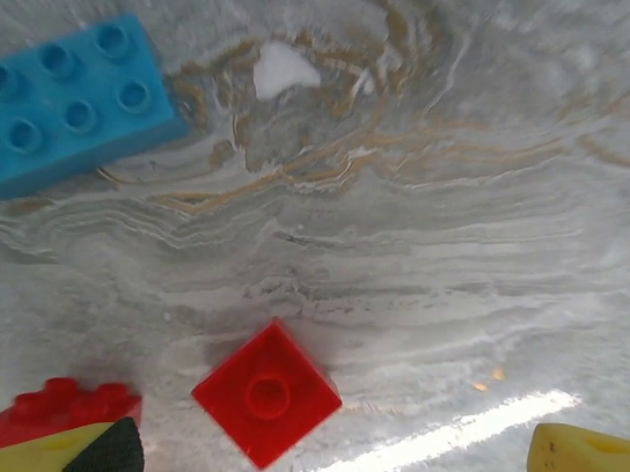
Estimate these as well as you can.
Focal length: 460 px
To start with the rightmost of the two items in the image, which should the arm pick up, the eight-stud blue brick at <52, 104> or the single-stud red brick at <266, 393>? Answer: the single-stud red brick
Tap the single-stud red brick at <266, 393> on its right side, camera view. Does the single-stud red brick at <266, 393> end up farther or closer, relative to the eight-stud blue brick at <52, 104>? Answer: closer
